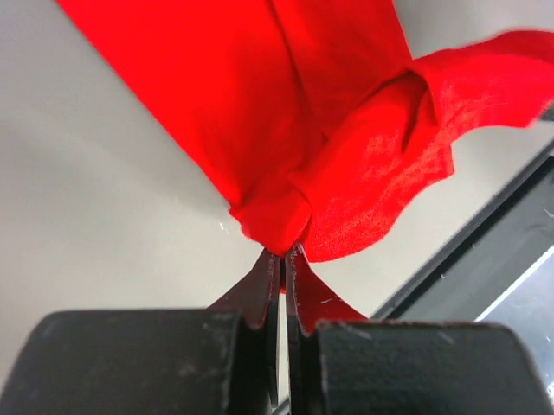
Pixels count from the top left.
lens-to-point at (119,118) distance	9 inches
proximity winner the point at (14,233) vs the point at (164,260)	The point at (14,233)
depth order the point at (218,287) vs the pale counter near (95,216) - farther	The point at (218,287)
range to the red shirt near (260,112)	10 inches
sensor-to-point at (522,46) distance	7 inches
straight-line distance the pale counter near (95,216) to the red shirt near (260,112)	6 inches
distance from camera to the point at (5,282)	10 inches
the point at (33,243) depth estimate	10 inches
